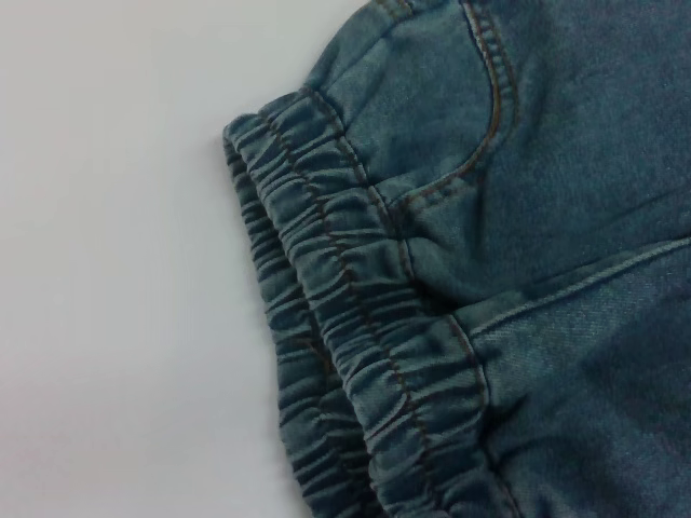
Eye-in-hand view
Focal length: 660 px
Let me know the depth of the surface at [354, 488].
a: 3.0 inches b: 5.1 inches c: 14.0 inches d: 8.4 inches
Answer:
d
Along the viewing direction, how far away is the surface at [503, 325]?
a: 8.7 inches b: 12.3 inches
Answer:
a
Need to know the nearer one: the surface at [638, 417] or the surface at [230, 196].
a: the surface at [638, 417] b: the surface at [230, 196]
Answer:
a
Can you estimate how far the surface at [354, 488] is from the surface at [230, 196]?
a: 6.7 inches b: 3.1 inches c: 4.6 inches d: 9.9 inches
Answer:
c
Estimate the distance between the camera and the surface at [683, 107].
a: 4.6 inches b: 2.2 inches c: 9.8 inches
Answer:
c
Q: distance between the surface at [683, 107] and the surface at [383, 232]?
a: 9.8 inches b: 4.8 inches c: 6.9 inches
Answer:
b
